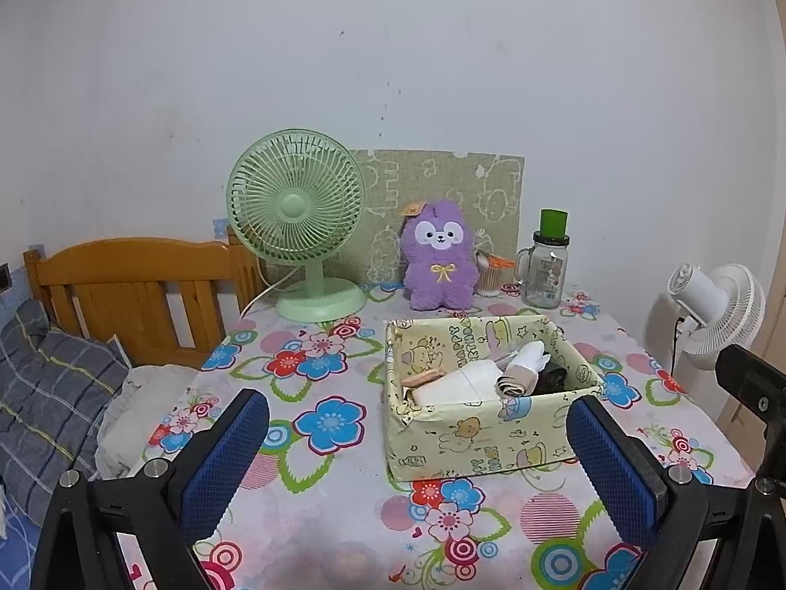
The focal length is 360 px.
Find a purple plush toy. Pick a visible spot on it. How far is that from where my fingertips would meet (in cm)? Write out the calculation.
Where the fingertips would meet: pixel (415, 383), depth ≈ 13.1 cm
Purple plush toy: pixel (436, 241), depth ≈ 65.5 cm
Ahead = object depth − fingertip depth = 65.5 − 13.1 = 52.4 cm
Right of the fingertips ≈ 3.8 cm
Down from the fingertips ≈ -12.3 cm
Straight-line distance = √(ahead² + right² + down²) = √(52.4² + 3.8² + (-12.3)²) = 54.0 cm
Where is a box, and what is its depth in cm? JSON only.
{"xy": [500, 433], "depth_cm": 28.2}
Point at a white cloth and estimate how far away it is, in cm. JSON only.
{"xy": [150, 391], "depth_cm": 50.3}
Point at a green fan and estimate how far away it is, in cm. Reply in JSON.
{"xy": [296, 191], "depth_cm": 47.9}
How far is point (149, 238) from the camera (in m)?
0.685
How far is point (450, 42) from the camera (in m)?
0.602
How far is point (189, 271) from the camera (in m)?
0.712
